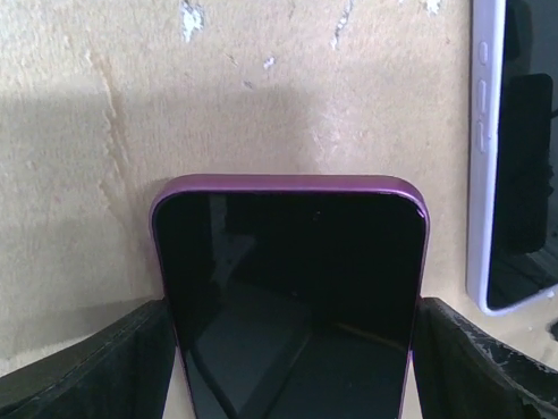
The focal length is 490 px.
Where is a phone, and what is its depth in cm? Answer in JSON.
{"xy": [293, 250], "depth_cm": 12.6}
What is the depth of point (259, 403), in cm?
15.9
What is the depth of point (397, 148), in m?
0.162
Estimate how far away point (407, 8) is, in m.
0.140
